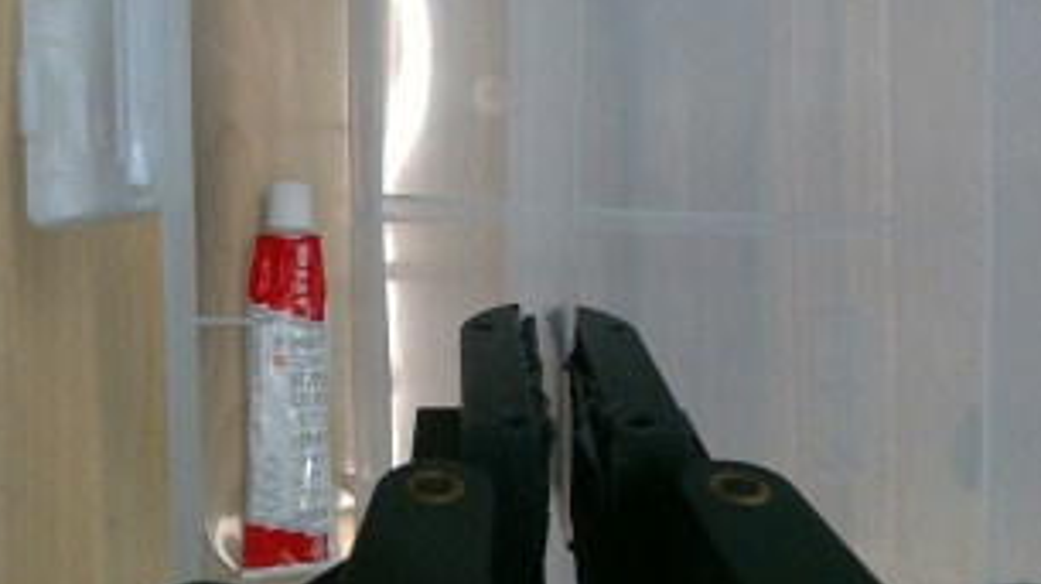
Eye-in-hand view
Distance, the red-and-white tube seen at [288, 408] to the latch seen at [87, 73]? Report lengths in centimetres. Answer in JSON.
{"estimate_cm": 10.8}
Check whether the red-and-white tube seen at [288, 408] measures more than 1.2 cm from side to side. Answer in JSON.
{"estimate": true}
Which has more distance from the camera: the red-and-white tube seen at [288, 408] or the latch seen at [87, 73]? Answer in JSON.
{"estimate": "red-and-white tube"}
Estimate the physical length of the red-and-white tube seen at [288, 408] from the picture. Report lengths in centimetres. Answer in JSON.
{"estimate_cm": 12.3}
